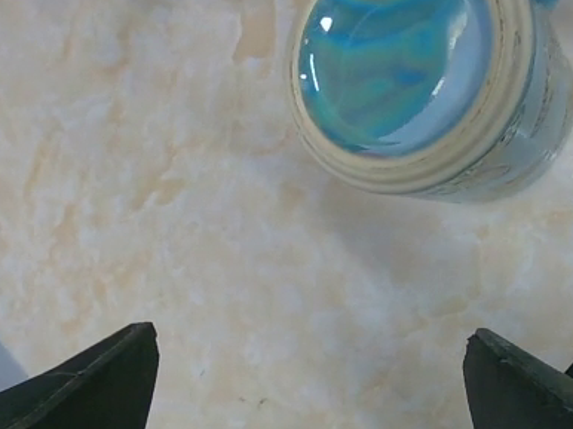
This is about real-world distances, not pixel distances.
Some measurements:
The spot at pixel [373, 343] lies at a distance from the spot at pixel [416, 98] of about seventeen centimetres.
From where the picture was taken, the spot at pixel [419, 256] is about thirty centimetres away.
Out of the spot at pixel [113, 394] and the spot at pixel [416, 98], closest to the camera is the spot at pixel [113, 394].
Checking the spot at pixel [419, 288] against the spot at pixel [204, 250], the one with less depth is the spot at pixel [419, 288].
